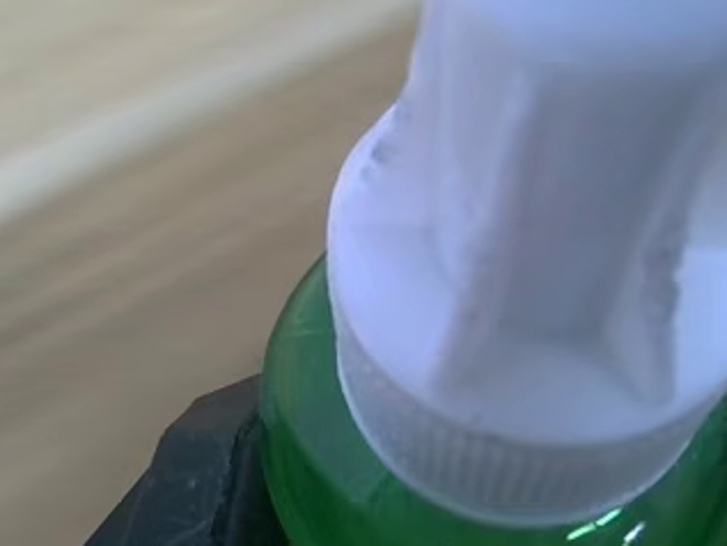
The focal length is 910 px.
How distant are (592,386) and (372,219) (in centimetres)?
1.8

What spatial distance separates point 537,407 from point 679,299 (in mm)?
12

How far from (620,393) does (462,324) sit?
0.037 ft

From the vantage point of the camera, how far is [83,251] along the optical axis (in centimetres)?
12.7

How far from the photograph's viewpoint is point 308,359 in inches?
2.95

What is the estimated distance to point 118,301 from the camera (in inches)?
4.79

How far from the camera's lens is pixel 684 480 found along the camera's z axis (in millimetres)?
71

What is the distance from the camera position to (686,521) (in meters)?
0.07

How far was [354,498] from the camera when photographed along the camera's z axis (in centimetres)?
7.0

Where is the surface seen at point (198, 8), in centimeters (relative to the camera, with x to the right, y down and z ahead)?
(-2.8, -4.5, 15.7)

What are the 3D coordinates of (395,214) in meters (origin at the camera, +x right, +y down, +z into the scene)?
(0.002, -0.004, 0.059)

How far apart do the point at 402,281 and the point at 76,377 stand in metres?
0.07

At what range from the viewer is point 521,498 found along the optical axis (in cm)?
6.3

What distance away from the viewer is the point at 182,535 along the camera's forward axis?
6.5cm

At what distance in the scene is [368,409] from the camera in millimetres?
65

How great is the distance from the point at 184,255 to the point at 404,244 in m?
0.07

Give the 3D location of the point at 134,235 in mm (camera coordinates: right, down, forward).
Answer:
(-32, -5, 129)
